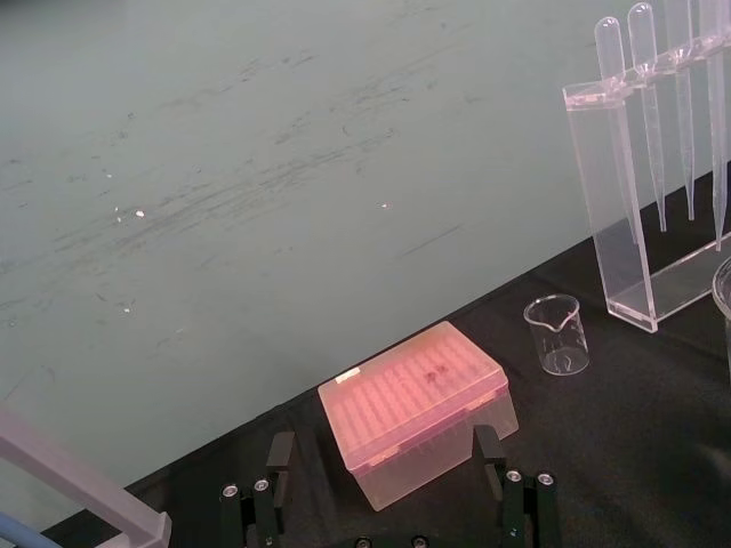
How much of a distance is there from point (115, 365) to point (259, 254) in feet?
0.832

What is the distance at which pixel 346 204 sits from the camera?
653 millimetres

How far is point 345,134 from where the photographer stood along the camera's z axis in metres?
0.624

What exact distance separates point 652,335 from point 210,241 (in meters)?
0.514

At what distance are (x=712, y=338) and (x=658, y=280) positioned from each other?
0.052 meters

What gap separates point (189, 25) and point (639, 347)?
0.575 metres

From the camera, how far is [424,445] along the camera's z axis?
29.5 cm

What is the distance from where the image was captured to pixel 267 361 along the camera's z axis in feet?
2.267

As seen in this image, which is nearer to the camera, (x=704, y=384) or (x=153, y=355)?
(x=704, y=384)

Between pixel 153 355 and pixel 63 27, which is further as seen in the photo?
pixel 153 355

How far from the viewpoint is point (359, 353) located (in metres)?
0.733

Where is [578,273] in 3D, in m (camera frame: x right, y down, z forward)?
(0.206, -0.001, 0.445)

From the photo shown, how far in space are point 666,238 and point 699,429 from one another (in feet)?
0.743

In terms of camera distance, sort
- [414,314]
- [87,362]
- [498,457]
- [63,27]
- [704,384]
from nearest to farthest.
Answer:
[498,457], [704,384], [63,27], [87,362], [414,314]

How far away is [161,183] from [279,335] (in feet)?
0.879

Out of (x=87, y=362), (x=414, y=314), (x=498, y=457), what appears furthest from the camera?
(x=414, y=314)

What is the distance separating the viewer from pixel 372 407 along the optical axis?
325 mm

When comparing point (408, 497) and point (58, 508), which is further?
point (58, 508)

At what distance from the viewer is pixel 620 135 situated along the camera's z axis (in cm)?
29.0

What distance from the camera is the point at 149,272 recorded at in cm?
59.9

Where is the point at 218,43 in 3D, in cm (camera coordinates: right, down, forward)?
(-18.3, -28.0, 54.6)

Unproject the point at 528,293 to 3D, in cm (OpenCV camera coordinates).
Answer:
(16.1, 2.0, 45.9)

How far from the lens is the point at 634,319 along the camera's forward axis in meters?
0.345
